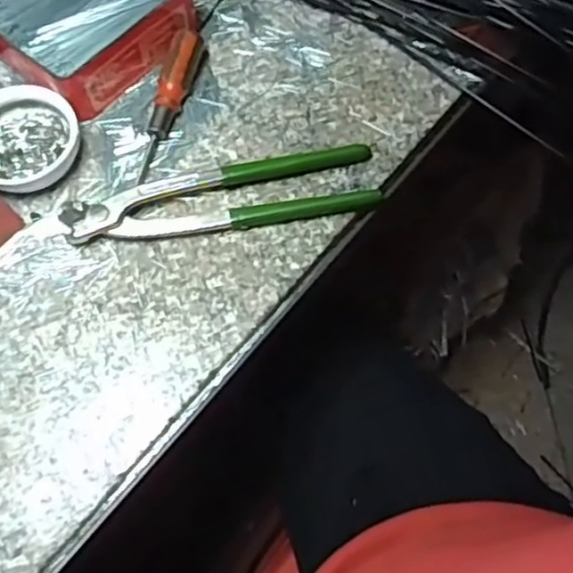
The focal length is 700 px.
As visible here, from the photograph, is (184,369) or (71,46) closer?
(184,369)

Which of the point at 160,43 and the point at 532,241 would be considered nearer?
the point at 160,43

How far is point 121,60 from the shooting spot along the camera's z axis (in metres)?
0.458

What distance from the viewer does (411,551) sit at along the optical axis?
17.05 inches

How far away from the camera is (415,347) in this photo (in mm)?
1040

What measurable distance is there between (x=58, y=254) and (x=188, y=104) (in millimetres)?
136

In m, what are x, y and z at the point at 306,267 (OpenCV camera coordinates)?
(0.013, -0.013, 0.439)

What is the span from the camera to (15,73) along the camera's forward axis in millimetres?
491

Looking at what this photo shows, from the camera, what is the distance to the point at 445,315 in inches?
40.09

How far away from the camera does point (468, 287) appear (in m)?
1.003

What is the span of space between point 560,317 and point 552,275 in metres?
0.077

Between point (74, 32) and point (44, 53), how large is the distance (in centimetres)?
2.5

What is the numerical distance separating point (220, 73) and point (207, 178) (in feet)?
0.321

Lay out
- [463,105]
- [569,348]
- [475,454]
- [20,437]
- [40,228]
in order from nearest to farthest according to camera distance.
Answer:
[20,437], [40,228], [463,105], [475,454], [569,348]

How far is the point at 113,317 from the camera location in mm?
425

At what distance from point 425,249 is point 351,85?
48.6 centimetres

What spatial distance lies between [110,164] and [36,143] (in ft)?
0.166

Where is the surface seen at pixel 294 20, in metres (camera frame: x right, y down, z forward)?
(0.006, -0.202, 0.511)

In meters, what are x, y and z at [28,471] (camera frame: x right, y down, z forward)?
(-0.140, 0.099, 0.395)

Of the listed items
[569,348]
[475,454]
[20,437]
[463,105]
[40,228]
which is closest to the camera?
[20,437]

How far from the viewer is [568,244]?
48.88 inches

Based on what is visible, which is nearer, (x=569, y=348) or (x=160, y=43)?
(x=160, y=43)

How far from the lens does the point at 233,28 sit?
1.664 feet
